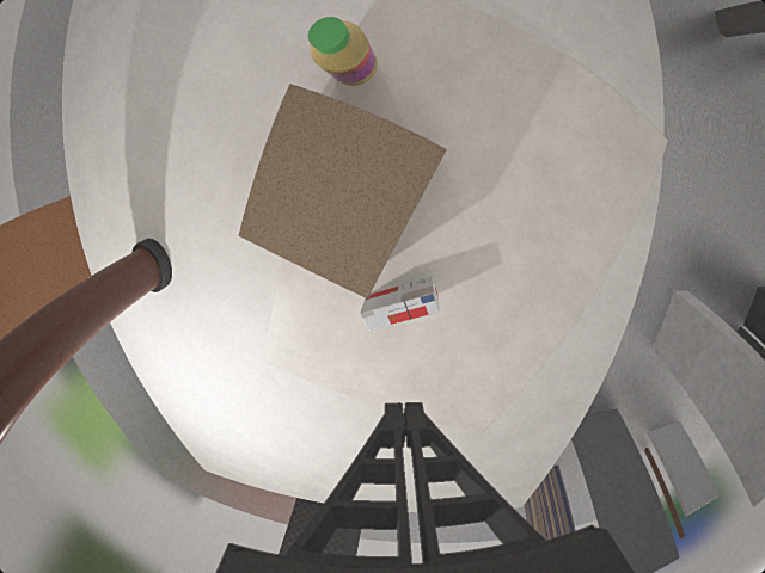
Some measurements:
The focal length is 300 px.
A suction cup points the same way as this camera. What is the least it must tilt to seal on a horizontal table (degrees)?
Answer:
about 27 degrees
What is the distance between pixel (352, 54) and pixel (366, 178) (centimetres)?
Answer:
about 11 cm
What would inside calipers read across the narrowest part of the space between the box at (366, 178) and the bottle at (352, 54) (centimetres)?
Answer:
about 2 cm
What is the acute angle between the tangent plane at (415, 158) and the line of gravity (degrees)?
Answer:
about 90 degrees
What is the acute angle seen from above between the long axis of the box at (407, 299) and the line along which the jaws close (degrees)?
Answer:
about 21 degrees
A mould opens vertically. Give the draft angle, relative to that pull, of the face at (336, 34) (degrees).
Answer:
about 89 degrees
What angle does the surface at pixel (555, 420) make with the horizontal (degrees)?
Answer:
about 0 degrees
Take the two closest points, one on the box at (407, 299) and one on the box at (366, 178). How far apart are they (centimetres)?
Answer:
about 3 cm
